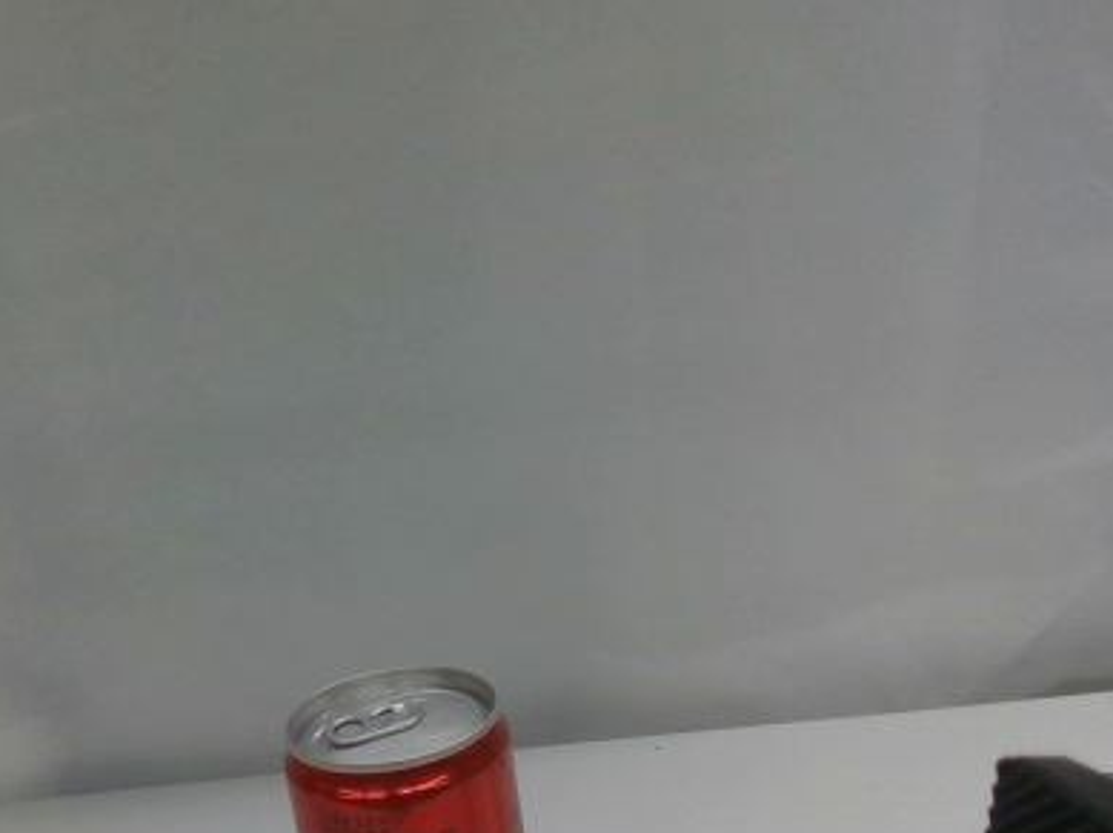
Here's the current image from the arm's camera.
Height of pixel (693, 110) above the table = 27 cm.
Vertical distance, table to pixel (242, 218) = 26 cm.
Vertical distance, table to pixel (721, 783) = 0 cm.
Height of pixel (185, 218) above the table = 26 cm.
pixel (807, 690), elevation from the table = 0 cm.
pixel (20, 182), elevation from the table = 29 cm.
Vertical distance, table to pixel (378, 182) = 27 cm.
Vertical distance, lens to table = 28 cm.
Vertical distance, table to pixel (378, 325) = 21 cm.
